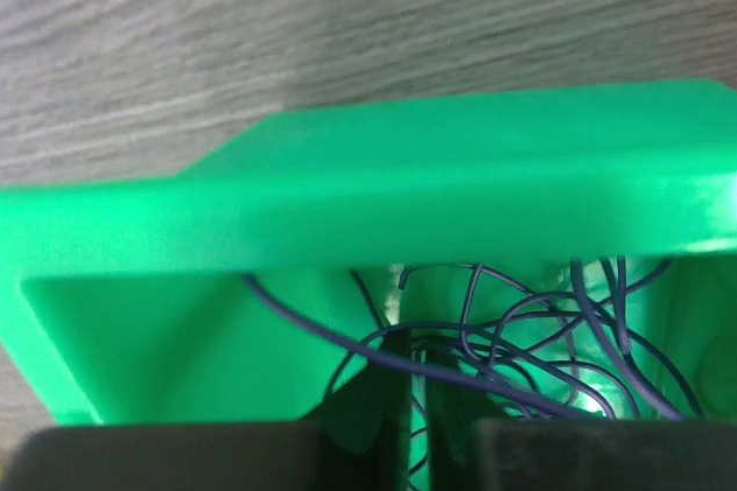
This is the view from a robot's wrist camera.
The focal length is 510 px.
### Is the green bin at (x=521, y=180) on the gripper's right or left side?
Pretty sure it's right.

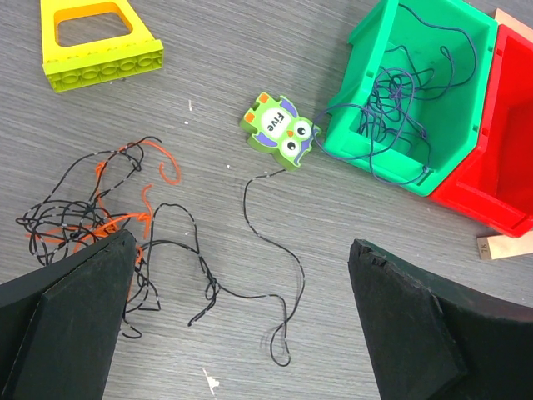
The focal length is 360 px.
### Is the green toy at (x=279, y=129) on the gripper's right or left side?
Pretty sure it's right.

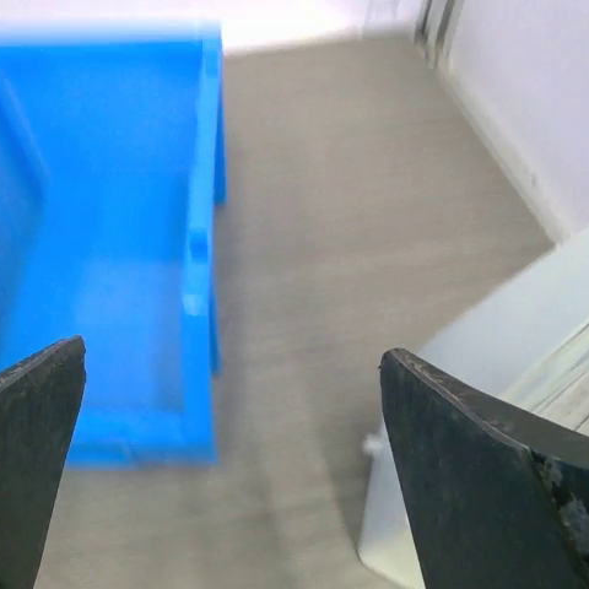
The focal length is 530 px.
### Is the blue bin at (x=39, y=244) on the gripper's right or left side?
Pretty sure it's left.

